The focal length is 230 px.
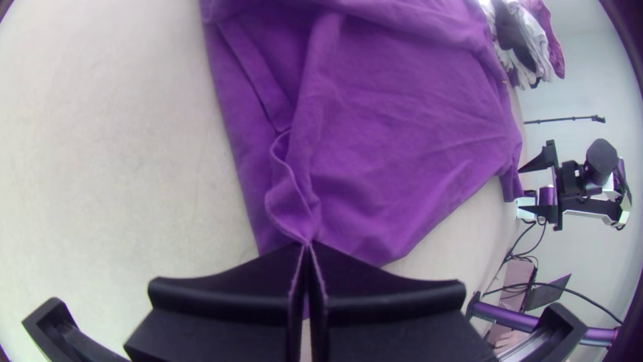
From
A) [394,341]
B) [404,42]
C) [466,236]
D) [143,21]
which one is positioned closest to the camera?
[394,341]

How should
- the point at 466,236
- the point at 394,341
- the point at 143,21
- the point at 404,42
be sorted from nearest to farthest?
1. the point at 394,341
2. the point at 143,21
3. the point at 404,42
4. the point at 466,236

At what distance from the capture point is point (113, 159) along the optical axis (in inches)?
3.42

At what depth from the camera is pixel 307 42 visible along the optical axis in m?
0.125

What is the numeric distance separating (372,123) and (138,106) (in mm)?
147

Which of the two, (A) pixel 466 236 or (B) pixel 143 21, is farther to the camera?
(A) pixel 466 236

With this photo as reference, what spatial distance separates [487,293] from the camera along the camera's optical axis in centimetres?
31.2

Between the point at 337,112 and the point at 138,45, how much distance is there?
132 mm

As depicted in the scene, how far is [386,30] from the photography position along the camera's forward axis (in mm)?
155

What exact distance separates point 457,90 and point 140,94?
0.940ft

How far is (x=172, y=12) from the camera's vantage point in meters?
0.093

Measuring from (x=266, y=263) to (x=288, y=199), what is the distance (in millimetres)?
46

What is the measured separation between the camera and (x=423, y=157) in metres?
0.175

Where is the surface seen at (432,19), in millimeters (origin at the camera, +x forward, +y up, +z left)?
(168, 174, -133)

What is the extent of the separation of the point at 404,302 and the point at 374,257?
12.4cm

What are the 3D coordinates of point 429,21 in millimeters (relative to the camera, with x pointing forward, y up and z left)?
(165, 167, -126)

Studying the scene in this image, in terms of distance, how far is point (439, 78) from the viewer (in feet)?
0.621

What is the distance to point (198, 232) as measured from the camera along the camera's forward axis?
0.356 ft

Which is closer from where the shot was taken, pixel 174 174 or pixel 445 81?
pixel 174 174

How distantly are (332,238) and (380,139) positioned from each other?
77 mm

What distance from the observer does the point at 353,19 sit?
0.462ft

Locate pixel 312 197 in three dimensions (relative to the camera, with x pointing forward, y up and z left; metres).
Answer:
(0.127, -0.006, -0.004)

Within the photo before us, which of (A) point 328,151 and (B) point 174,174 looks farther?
(A) point 328,151
